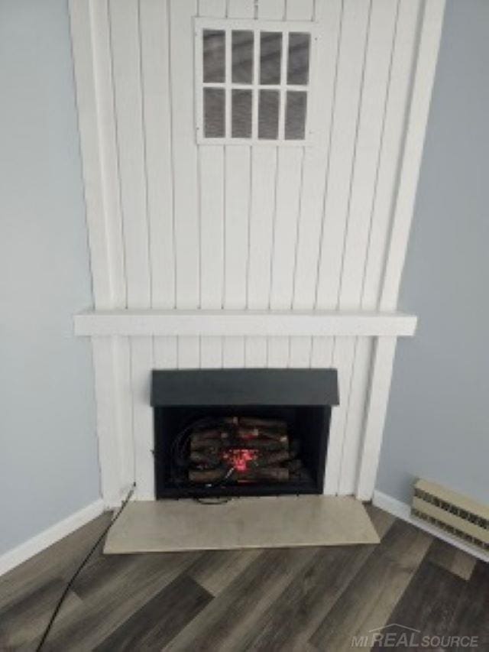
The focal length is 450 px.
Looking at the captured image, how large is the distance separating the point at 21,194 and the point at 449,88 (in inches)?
64.8

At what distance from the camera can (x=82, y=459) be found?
6.75ft

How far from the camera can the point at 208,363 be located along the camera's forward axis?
2.07m

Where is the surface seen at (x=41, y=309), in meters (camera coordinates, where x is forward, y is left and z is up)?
(1.77, 0.80, 0.06)

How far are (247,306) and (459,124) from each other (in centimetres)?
110

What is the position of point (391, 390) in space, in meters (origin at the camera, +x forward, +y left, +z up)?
(2.13, -0.70, -0.31)

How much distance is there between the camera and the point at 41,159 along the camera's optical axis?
164cm

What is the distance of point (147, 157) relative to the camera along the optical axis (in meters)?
1.76

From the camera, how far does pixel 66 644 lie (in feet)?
5.20

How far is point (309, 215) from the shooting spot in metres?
1.89

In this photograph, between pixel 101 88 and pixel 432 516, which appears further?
pixel 432 516

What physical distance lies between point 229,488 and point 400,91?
193 cm

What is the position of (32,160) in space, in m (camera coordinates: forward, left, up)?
(1.62, 0.77, 0.60)

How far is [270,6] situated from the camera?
63.2 inches

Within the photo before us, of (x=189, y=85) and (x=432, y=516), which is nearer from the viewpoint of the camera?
(x=189, y=85)

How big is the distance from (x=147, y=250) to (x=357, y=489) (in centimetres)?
158

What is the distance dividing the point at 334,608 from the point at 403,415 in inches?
34.4

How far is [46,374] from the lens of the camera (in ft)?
6.05

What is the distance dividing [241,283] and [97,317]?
624 mm

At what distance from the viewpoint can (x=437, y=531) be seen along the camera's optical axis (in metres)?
2.10
